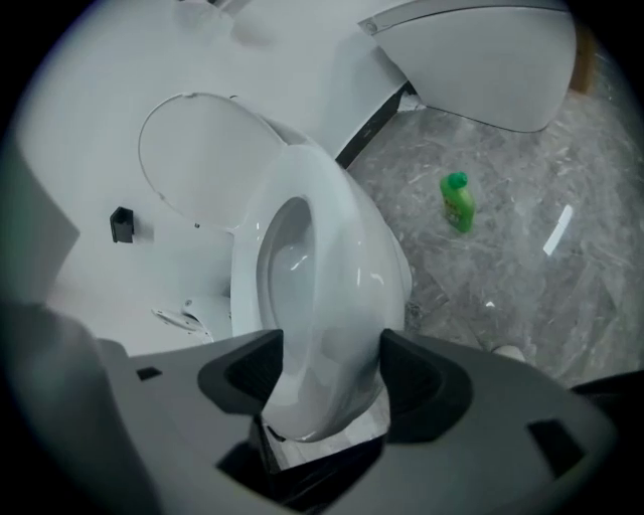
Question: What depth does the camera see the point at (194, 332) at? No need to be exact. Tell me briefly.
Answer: 83cm, roughly.

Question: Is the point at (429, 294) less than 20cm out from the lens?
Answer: no

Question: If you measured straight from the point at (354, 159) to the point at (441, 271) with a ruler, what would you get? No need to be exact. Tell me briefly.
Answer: They're about 76cm apart.

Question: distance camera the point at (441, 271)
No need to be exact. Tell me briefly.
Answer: Approximately 42cm.

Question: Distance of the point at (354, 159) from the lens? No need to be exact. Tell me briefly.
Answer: About 81cm from the camera.

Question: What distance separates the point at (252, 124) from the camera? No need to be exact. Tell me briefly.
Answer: 28cm.

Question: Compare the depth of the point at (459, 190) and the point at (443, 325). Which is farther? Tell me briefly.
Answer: Farther: the point at (443, 325)

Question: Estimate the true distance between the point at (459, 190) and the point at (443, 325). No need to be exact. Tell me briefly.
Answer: That's roughly 39cm.

